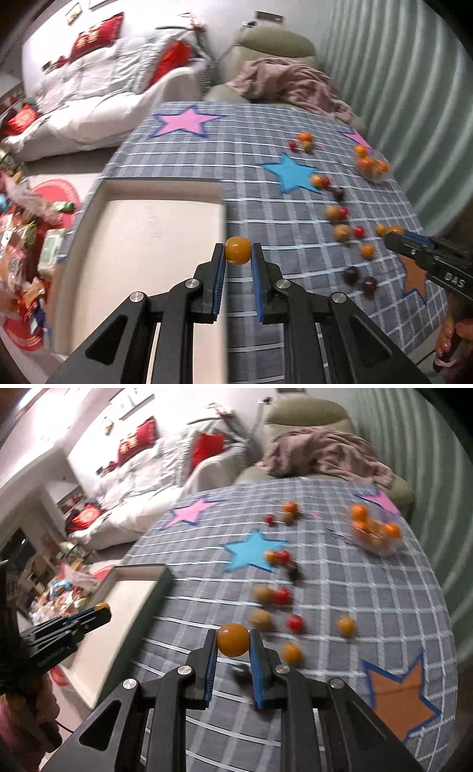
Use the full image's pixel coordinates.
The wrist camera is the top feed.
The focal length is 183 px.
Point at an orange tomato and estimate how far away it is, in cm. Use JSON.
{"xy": [238, 250], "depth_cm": 11.4}
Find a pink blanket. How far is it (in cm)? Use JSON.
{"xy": [289, 80], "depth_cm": 82.7}
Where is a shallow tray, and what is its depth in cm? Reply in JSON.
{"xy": [142, 242], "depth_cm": 21.6}
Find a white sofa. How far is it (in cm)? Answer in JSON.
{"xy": [98, 100], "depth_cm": 86.5}
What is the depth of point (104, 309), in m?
0.15
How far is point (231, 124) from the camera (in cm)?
46.4
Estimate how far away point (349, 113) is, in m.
0.84
